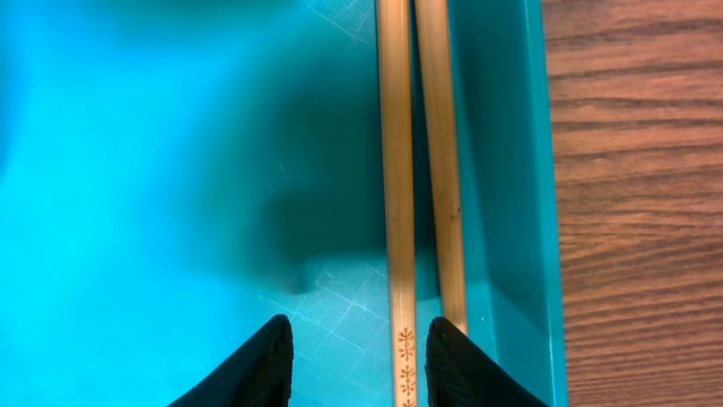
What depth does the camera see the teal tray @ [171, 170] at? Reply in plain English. From where the picture was taken, the teal tray @ [171, 170] is about 100 millimeters away.
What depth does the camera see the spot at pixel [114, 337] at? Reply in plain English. From where the picture was taken, the spot at pixel [114, 337] is about 116 millimeters away.
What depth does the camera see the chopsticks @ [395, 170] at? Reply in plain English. From where the picture was taken, the chopsticks @ [395, 170] is about 92 millimeters away.
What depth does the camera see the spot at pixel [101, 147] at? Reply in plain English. From where the picture was taken, the spot at pixel [101, 147] is about 99 millimeters away.
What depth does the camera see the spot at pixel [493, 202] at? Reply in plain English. From where the picture was taken, the spot at pixel [493, 202] is about 92 millimeters away.
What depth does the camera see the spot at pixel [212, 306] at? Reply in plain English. From where the picture was taken, the spot at pixel [212, 306] is about 112 millimeters away.
